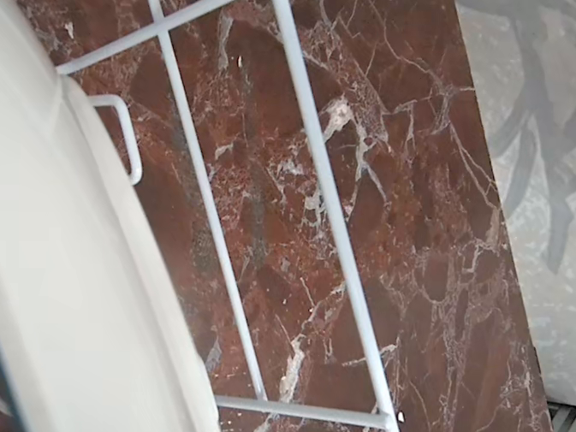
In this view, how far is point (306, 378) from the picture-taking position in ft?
1.15

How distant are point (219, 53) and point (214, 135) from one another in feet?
0.14

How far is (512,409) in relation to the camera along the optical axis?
1.749ft

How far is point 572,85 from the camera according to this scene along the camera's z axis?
548mm

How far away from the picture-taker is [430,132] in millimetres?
460

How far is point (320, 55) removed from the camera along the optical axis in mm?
374

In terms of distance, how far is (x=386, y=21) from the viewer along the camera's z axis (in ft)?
1.40

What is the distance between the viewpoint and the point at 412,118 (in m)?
0.44

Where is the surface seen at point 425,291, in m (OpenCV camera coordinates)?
(0.095, 0.052, 0.447)

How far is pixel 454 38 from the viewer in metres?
0.49

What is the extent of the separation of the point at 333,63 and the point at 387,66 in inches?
2.30

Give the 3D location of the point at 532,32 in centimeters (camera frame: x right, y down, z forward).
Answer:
(20.2, -14.7, 55.0)

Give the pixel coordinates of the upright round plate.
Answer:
(40,218)
